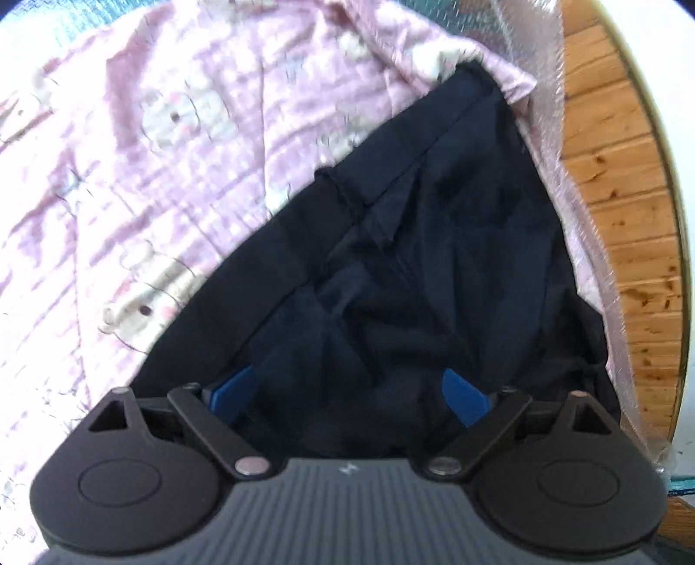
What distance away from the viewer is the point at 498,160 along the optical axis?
277mm

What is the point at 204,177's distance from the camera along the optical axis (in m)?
0.14

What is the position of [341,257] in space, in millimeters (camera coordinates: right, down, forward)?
(-7, -24, 187)

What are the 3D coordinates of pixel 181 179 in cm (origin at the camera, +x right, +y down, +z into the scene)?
(-8.4, -5.8, 13.5)

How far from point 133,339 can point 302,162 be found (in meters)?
0.13

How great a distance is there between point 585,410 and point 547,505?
0.149ft

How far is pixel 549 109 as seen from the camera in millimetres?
351

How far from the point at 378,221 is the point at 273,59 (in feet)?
0.42

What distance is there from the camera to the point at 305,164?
172mm

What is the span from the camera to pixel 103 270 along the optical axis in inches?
4.48

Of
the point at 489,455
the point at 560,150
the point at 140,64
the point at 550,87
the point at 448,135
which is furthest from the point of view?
the point at 560,150

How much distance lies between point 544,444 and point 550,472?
0.01m

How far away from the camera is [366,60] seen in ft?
0.66

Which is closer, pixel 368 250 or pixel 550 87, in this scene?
pixel 368 250

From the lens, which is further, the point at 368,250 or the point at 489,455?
the point at 368,250

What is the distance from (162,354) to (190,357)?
1.4 centimetres

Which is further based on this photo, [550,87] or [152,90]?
[550,87]

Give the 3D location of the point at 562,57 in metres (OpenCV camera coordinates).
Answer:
(0.277, -0.321, 0.273)

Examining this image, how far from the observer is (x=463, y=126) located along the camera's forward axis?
25.5 centimetres

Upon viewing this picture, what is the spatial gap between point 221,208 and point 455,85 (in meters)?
0.25

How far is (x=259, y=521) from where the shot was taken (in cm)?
4.4

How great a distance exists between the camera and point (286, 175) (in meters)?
0.17

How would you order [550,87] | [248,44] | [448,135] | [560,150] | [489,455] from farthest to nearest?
[560,150] → [550,87] → [448,135] → [248,44] → [489,455]
